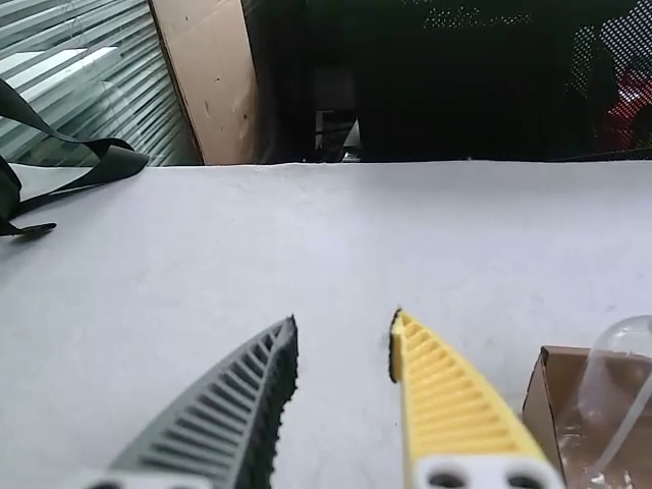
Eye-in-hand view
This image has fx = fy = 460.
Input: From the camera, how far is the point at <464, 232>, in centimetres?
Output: The camera is 35.6 cm from the point at <464, 232>.
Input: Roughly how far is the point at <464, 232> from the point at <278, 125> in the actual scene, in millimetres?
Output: My estimate is 1188 mm.
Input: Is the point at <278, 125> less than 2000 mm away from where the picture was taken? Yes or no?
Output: yes
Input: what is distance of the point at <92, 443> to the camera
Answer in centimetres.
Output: I'd estimate 24.8 cm.
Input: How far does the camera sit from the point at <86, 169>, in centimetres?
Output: The depth is 46.5 cm.
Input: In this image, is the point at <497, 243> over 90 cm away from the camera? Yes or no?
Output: no
